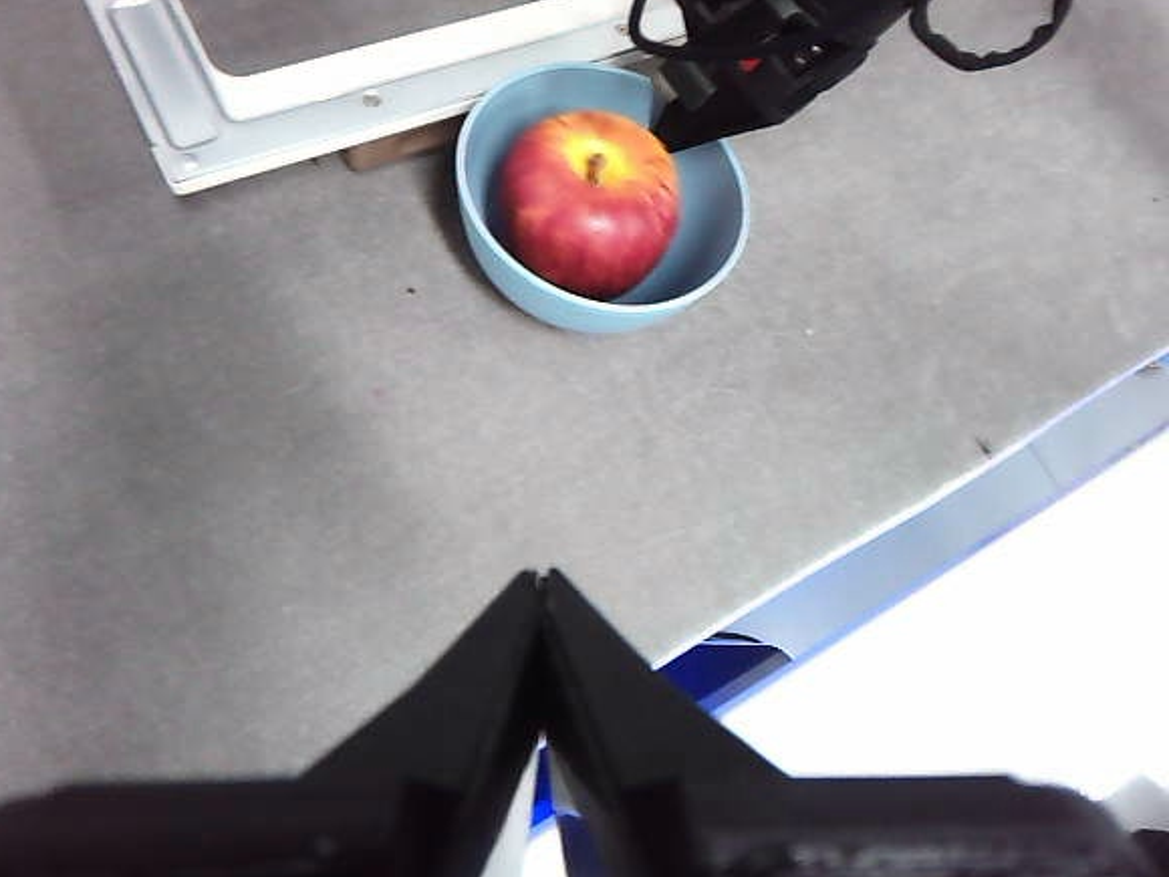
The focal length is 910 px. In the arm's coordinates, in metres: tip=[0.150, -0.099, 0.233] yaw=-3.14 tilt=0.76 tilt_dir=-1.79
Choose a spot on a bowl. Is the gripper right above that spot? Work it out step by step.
Bowl: at (706, 251)
Going straight down, the gripper lands at: (415, 726)
Offset right in the image ≈ 0.107 m
Offset up in the image ≈ 0.183 m
Image right, in the arm's axes = (cos(yaw), sin(yaw)) = (cos(-3.14), sin(-3.14)) = (-1.000, -0.002)
Image up, in the arm's axes = (-sin(yaw), cos(yaw)) = (0.002, -1.000)
Move = offset right * image right + offset up * image up = 0.107 * (-1.000, -0.002) + 0.183 * (0.002, -1.000) = (-0.107, -0.183) m
Target = tip + move = (0.150, -0.099) + (-0.107, -0.183) = (0.043, -0.282) m
Length of the move = sqrt((-0.107)^2 + (-0.183)^2) = 0.212 m
Lined up (within 0.02 m)? 0.212 >= 0.02, so no
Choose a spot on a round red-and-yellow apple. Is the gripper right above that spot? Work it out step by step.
Round red-and-yellow apple: at (589, 200)
Going straight down, the gripper lands at: (415, 726)
Offset right in the image ≈ 0.050 m
Offset up in the image ≈ 0.180 m
Image right, in the arm's axes = (cos(yaw), sin(yaw)) = (cos(-3.14), sin(-3.14)) = (-1.000, -0.002)
Image up, in the arm's axes = (-sin(yaw), cos(yaw)) = (0.002, -1.000)
Move = offset right * image right + offset up * image up = 0.050 * (-1.000, -0.002) + 0.180 * (0.002, -1.000) = (-0.050, -0.180) m
Target = tip + move = (0.150, -0.099) + (-0.050, -0.180) = (0.100, -0.279) m
Length of the move = sqrt((-0.050)^2 + (-0.180)^2) = 0.187 m
Lined up (within 0.02 m)? 0.187 >= 0.02, so no
